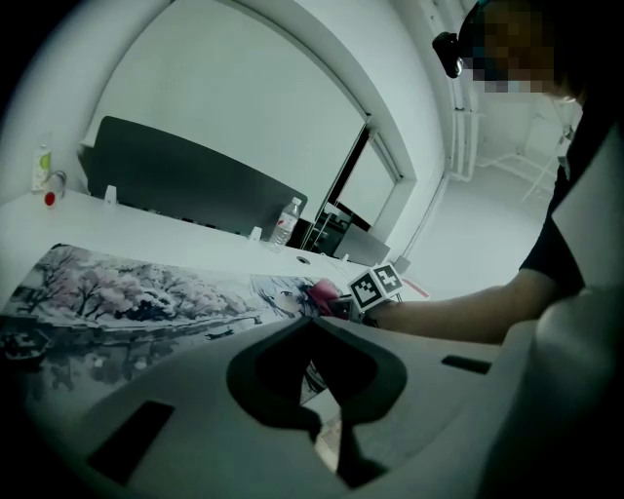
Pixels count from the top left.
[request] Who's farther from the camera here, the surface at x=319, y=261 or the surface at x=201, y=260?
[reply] the surface at x=319, y=261
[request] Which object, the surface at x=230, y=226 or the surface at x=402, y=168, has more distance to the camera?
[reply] the surface at x=402, y=168
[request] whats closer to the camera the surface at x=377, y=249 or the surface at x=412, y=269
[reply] the surface at x=377, y=249
